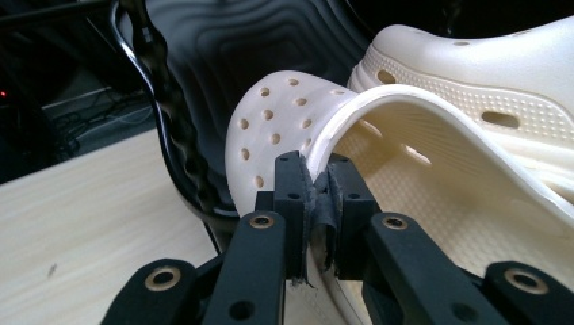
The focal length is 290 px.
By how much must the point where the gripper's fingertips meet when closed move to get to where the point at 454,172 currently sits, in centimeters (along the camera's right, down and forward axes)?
(9.1, 0.0, 6.4)

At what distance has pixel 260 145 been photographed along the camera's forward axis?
0.604ft

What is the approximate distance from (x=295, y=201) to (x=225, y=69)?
0.860 feet

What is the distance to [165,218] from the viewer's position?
36.4cm

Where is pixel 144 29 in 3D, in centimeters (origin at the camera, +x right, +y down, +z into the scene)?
(-7.0, -6.6, 14.4)

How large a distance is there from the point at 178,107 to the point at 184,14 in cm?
20.8

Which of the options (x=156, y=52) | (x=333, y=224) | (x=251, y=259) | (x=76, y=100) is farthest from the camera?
(x=76, y=100)

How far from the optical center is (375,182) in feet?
0.664

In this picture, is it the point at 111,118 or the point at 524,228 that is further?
the point at 111,118

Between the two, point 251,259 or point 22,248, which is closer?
point 251,259

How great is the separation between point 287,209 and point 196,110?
0.228 m

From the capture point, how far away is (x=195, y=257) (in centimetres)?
31.7

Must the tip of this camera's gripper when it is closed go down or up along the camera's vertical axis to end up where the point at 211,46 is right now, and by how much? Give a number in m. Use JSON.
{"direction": "up", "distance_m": 0.131}

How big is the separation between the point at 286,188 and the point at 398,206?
0.134 meters

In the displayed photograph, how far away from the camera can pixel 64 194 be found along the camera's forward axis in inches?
16.25

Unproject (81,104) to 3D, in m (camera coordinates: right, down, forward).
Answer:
(-1.258, -0.352, 1.795)

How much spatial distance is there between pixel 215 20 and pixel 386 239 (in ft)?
1.089

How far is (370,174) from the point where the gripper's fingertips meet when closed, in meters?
0.103

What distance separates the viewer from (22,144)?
1331mm

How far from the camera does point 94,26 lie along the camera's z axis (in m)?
1.529

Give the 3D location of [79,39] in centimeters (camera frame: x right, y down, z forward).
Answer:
(-108.4, -64.1, 152.5)

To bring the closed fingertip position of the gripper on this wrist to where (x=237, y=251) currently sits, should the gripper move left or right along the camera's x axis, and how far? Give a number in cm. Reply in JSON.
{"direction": "left", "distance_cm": 2.1}

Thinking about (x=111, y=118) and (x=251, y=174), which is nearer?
(x=251, y=174)

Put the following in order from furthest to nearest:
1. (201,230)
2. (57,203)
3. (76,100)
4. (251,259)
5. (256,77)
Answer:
(76,100) > (57,203) > (201,230) > (256,77) > (251,259)

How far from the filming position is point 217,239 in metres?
0.255

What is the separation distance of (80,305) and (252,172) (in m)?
0.251

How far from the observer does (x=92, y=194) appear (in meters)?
0.408
